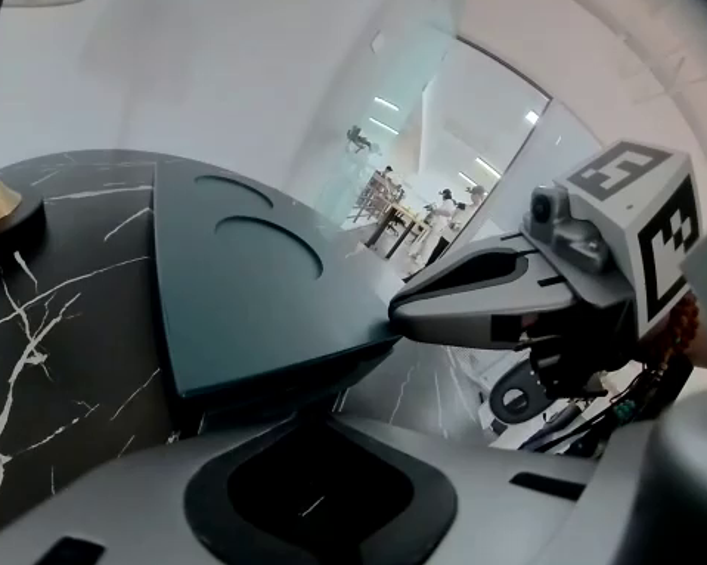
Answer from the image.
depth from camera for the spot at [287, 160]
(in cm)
83.8 centimetres

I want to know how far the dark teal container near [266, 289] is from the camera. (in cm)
10.9 centimetres

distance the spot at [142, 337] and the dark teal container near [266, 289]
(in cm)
9.6 centimetres

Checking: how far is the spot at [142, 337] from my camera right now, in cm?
10.2 centimetres

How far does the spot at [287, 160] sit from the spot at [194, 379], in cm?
97.6 centimetres

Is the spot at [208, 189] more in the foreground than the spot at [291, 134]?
yes

